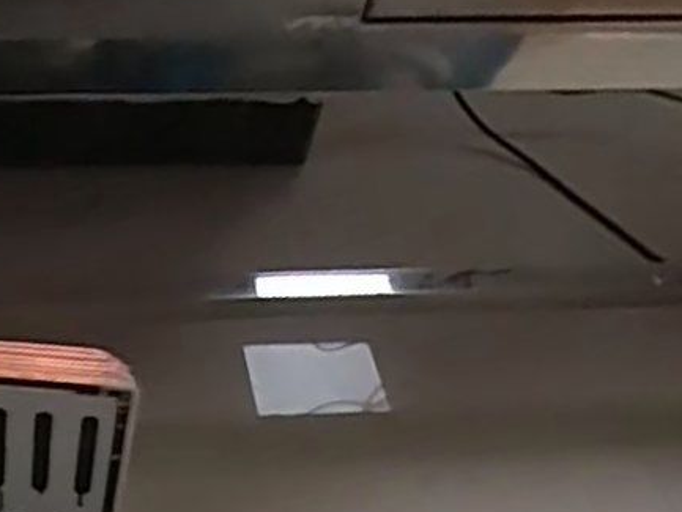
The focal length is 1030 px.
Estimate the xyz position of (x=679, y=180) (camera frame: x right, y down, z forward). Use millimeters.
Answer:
(399, -90, 1452)

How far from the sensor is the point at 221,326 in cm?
95.5

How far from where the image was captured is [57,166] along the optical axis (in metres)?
1.145

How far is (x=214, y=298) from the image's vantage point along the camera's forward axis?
0.936 metres

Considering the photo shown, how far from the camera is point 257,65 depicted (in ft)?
1.252

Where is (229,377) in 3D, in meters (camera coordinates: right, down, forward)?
(-0.106, 0.115, 0.980)

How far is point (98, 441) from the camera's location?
41.9cm

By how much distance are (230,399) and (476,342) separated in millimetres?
246

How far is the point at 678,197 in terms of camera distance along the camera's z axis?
1469mm

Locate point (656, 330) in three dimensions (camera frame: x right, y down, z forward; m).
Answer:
(0.285, 0.074, 1.098)

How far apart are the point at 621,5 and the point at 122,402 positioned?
228mm

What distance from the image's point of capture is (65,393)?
15.79 inches

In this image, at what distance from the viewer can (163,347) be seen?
95.1 centimetres

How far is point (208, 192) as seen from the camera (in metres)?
1.228
